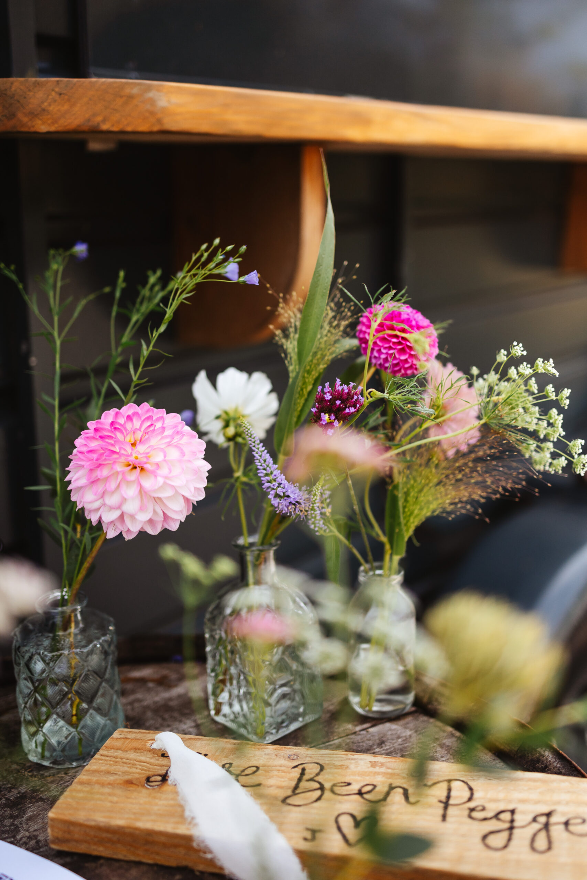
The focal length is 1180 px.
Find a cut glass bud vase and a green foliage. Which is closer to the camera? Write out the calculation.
Cut glass bud vase: pixel (260, 653), depth ≈ 72.4 cm
Green foliage: pixel (308, 336), depth ≈ 65.8 cm
Depths: 65.8 < 72.4
Answer: green foliage
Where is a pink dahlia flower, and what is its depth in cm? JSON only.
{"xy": [138, 470], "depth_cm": 58.8}
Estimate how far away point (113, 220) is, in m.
0.913
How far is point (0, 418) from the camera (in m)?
0.862
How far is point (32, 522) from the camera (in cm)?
87.4
